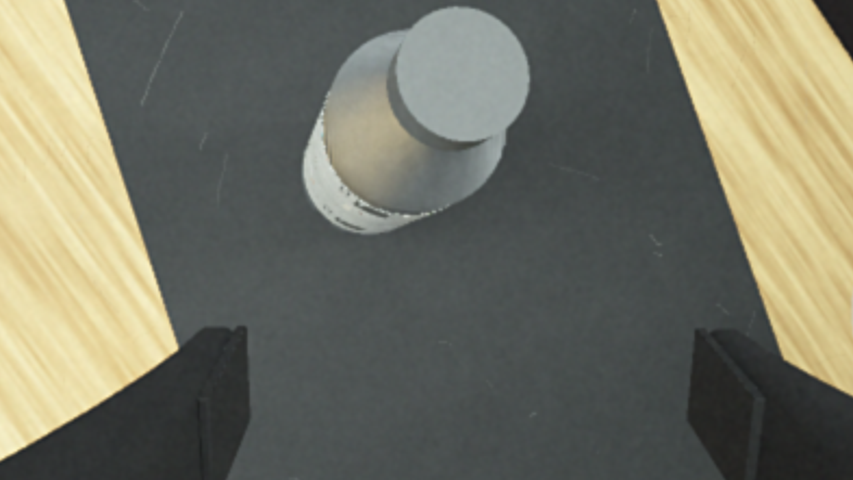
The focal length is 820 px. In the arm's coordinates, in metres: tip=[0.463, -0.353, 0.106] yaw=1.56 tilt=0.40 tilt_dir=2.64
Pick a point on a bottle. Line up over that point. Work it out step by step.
Bottle: at (437, 100)
Spot straight below the gripper: (347, 325)
Gap right in the image ≈ -0.001 m
Gap up in the image ≈ 0.055 m
Image right, in the arm's axes = (cos(yaw), sin(yaw)) = (cos(1.56), sin(1.56)) = (0.011, 1.000)
Image up, in the arm's axes = (-sin(yaw), cos(yaw)) = (-1.000, 0.011)
Move = gap right * image right + gap up * image up = -0.001 * (0.011, 1.000) + 0.055 * (-1.000, 0.011) = (-0.055, 0.000) m
Target = tip + move = (0.463, -0.353) + (-0.055, 0.000) = (0.408, -0.353) m
Distance to move = sqrt((-0.055)^2 + 0.000^2) = 0.055 m
Lined up before the move (within 0.02 m)? 0.055 >= 0.02, so no
